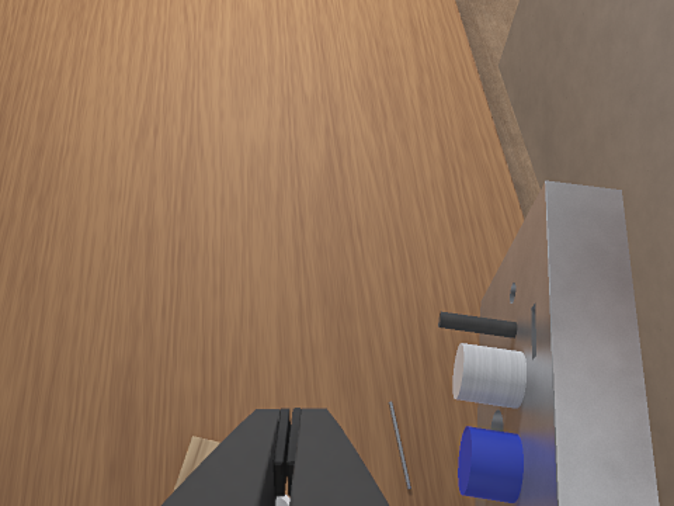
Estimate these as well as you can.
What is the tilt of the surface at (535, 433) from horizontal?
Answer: 90 degrees.
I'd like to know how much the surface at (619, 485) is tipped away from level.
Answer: 0 degrees.
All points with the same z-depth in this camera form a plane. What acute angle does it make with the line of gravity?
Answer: 60 degrees.
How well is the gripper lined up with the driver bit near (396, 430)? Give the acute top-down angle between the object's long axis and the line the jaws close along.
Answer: 81 degrees.
